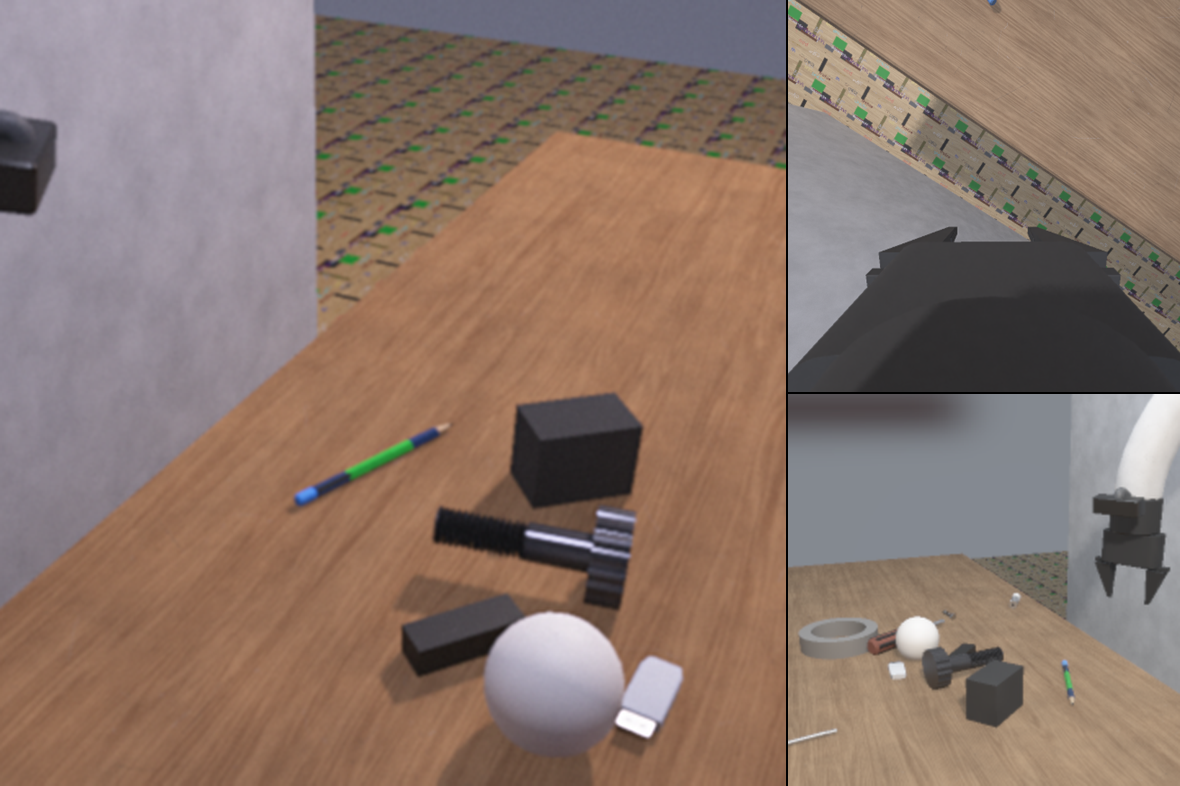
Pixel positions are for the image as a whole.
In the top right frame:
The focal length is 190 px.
### Point (1066, 86) and point (894, 105): which is further from the camera?
A) point (894, 105)
B) point (1066, 86)
A

### Point (805, 305) and point (856, 107): which is further from the camera?
A) point (805, 305)
B) point (856, 107)
B

### Point (816, 46) and point (960, 23): which is further from the camera?
A) point (960, 23)
B) point (816, 46)
B

### Can you tell how far point (1160, 89) is from the camera?
A) 15.8 cm
B) 4.3 cm
C) 10.2 cm
D) 6.7 cm
A

